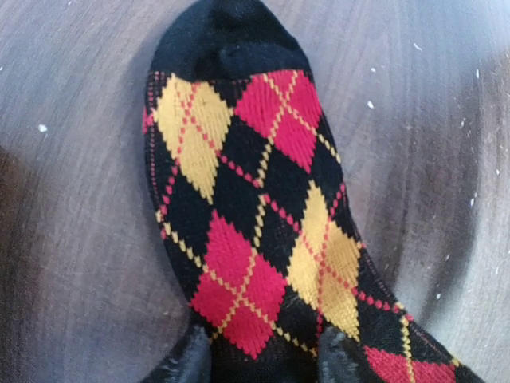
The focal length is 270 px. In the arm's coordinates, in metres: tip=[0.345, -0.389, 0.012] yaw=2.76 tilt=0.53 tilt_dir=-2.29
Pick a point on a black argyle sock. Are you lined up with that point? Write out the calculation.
Black argyle sock: at (255, 215)
Going straight down, the gripper lands at: (264, 338)
Offset right in the picture ≈ -0.005 m
Offset up in the picture ≈ 0.048 m
Picture right, in the arm's axes = (cos(yaw), sin(yaw)) = (cos(2.76), sin(2.76)) = (-0.928, 0.372)
Picture up, in the arm's axes = (-sin(yaw), cos(yaw)) = (-0.372, -0.928)
Move = offset right · picture right + offset up · picture up = -0.005 · (-0.928, 0.372) + 0.048 · (-0.372, -0.928) = (-0.013, -0.046) m
New position = tip + move = (0.345, -0.389) + (-0.013, -0.046) = (0.332, -0.435) m
Length of the move = √((-0.013)² + (-0.046)²) = 0.048 m
Lined up (within 0.02 m)? 0.048 ≥ 0.02, so no
